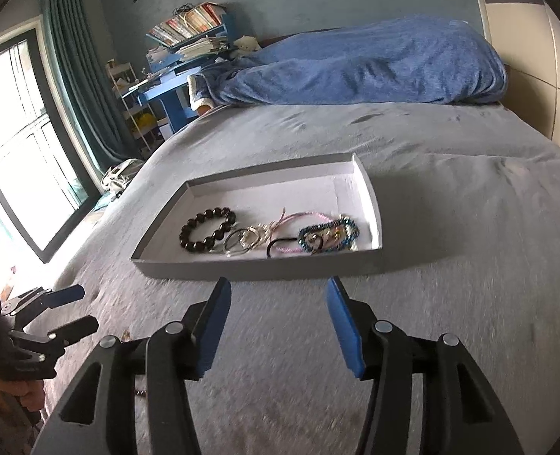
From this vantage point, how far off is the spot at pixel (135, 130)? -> Its depth is about 1735mm.
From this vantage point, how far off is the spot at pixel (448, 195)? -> Its depth is about 258mm.
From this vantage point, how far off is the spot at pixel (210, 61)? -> Its depth is about 1084mm.
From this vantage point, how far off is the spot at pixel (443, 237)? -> Its depth is about 213mm.
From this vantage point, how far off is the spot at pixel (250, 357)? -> Its depth is about 174mm.
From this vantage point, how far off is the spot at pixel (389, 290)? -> Its depth is about 190mm.
